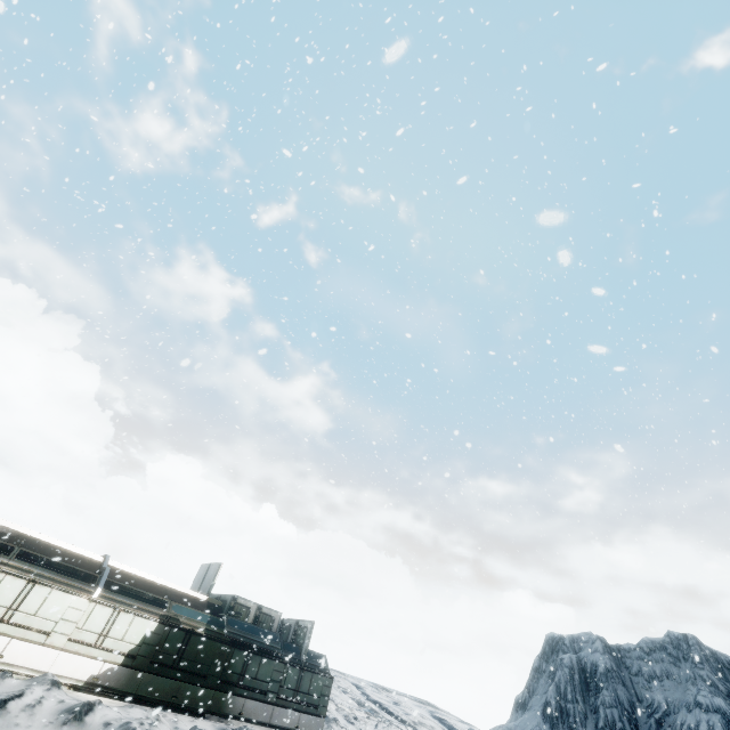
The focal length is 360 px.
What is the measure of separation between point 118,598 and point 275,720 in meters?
10.4

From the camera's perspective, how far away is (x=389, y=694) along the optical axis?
162ft

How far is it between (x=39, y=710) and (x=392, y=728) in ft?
99.5

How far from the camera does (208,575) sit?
25641 mm

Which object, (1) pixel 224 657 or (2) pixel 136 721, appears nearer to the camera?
(2) pixel 136 721

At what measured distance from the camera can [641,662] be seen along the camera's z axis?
90.0ft

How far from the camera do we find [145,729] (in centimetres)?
1220

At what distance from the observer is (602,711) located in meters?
24.5

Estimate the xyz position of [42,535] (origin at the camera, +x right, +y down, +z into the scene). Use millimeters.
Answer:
(-15863, 8395, 17969)

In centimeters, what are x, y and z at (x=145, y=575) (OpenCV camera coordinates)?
(-1210, 1159, 2011)

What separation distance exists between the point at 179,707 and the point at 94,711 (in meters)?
5.89

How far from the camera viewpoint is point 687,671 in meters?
26.0

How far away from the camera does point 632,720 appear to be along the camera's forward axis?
78.4 ft

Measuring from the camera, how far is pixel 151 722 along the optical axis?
12664 millimetres

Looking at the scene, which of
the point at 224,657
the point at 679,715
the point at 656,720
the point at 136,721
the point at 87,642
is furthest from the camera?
the point at 656,720

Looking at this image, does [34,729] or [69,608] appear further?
[69,608]

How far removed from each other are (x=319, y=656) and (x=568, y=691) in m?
18.7

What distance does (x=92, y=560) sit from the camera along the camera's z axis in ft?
61.1

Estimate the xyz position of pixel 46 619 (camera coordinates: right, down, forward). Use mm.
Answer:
(-12992, 10389, 14875)

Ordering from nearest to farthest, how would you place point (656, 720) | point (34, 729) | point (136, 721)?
1. point (34, 729)
2. point (136, 721)
3. point (656, 720)

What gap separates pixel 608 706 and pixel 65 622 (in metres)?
32.9

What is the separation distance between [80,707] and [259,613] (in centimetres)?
1140

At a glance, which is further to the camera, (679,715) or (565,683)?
(565,683)
